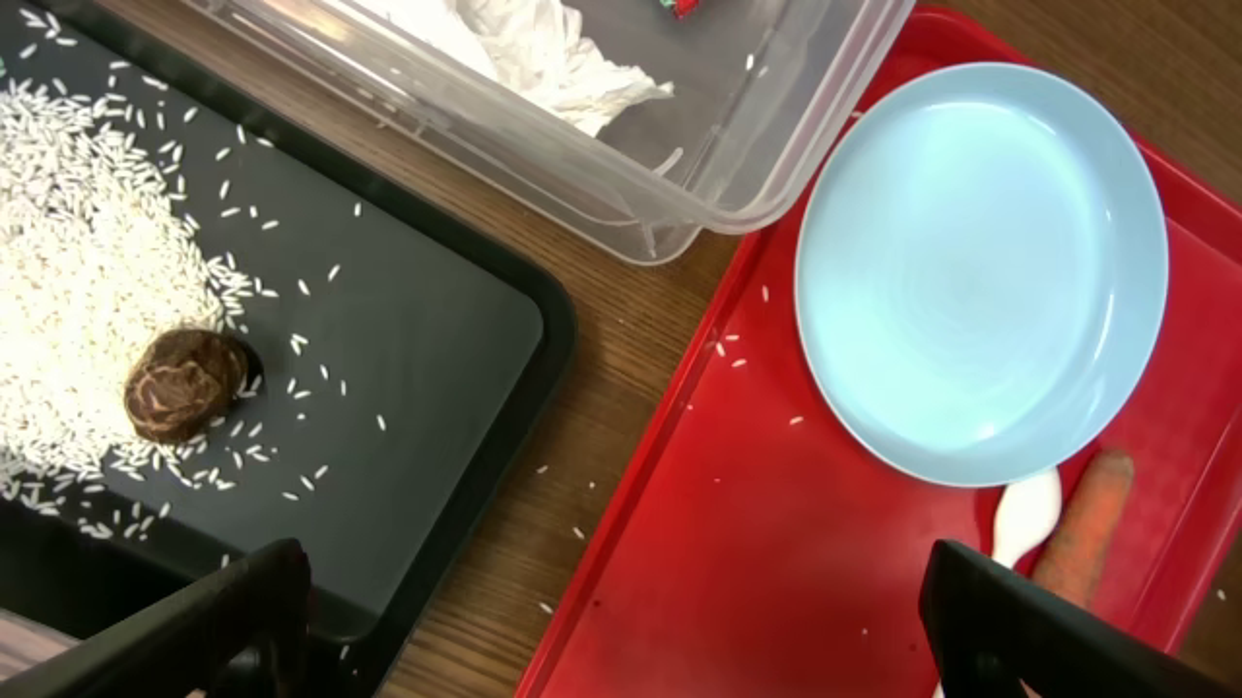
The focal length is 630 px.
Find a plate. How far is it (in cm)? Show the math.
Pixel: (980, 272)
Opposite edges: (981, 64), (981, 485)
Span in the image = 485 - 64 = 421 px
True span ≈ 18.7 cm
Depth = focal length × true span / span in the image = 630 × 18.7 / 421 = 28.0 cm
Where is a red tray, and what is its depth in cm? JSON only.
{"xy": [744, 592], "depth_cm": 28.7}
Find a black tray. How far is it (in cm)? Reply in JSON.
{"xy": [437, 322], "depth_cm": 25.6}
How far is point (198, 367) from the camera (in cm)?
21.7
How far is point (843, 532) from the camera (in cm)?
29.3
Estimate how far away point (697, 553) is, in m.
0.282
